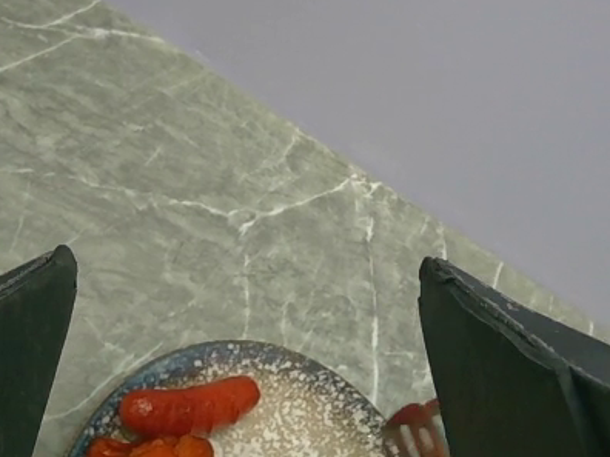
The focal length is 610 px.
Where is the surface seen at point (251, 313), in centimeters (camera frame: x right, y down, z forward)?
(-4.1, 6.4, 46.0)

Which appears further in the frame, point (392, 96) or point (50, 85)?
point (392, 96)

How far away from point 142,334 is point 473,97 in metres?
0.367

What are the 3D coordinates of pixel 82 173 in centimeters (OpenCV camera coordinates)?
(-16.4, -4.1, 43.2)

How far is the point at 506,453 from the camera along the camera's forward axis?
0.099 meters

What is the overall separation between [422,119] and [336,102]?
85 millimetres

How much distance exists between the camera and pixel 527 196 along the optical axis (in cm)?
63.4

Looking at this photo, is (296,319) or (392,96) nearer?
(296,319)

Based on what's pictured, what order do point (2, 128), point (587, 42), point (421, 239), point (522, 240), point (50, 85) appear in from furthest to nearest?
point (522, 240), point (421, 239), point (587, 42), point (50, 85), point (2, 128)

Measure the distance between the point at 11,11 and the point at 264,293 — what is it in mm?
309

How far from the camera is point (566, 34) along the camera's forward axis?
508 millimetres

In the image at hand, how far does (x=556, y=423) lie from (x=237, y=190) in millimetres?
448

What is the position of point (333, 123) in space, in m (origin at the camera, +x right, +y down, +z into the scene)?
(0.028, -0.106, 0.607)

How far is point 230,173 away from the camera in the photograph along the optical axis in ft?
1.709

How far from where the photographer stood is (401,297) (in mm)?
568

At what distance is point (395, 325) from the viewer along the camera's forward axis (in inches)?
21.44

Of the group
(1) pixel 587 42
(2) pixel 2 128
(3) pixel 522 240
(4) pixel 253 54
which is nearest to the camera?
(2) pixel 2 128

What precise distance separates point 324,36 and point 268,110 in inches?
3.74

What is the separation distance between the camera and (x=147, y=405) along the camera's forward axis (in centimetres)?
34.1

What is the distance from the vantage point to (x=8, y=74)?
17.20 inches

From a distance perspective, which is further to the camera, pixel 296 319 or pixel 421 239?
pixel 421 239

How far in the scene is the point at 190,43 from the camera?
56.6 cm

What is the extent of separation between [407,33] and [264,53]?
133mm
